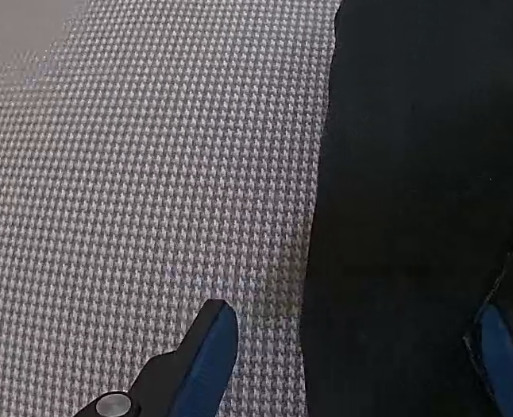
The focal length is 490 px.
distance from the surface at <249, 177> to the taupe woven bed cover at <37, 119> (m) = 0.080
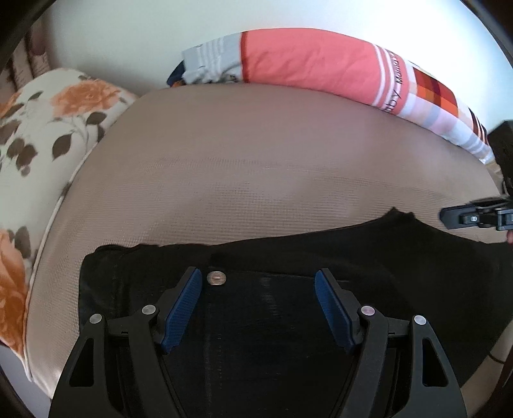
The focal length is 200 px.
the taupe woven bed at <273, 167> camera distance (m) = 0.221
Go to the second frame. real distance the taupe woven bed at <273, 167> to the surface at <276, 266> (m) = 0.127
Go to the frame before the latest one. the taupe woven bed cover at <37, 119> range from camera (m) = 0.159
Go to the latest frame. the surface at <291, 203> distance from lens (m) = 0.195
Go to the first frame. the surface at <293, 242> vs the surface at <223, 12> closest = surface at <293, 242>
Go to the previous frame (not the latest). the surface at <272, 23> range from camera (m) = 0.167
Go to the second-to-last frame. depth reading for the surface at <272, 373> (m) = 0.126
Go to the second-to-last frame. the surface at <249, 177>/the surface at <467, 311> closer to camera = surface at <467, 311>
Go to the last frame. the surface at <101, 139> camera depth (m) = 0.260
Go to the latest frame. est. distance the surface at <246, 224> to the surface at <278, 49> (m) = 0.356
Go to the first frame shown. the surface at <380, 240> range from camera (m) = 0.120
